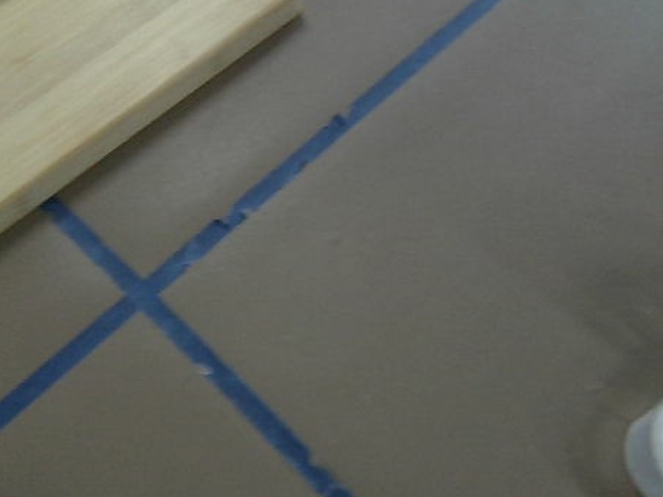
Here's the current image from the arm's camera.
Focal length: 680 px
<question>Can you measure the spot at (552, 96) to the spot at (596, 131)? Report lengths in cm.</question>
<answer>2.8 cm</answer>
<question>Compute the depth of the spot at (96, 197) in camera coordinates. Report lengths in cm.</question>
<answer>32.3 cm</answer>
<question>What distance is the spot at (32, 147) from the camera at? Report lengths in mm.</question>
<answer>319 mm</answer>
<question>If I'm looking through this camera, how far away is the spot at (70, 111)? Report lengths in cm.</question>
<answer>32.6 cm</answer>
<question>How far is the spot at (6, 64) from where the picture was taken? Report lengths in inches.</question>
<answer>13.4 in</answer>
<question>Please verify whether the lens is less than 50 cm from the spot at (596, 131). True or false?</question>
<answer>true</answer>
